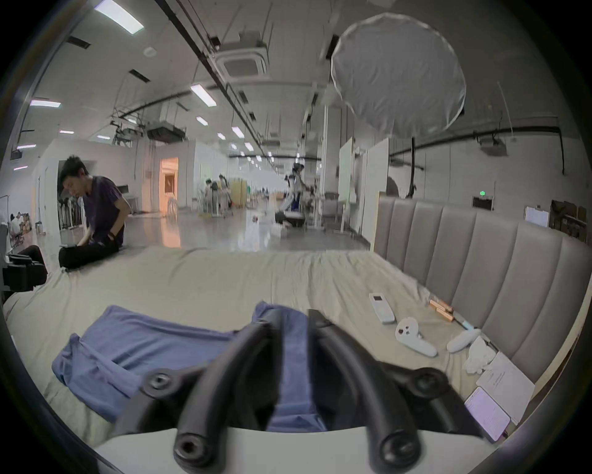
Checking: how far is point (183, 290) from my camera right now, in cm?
51.0

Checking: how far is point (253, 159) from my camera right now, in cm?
692.8

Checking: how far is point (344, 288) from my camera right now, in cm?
61.5

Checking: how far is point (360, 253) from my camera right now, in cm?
100.8

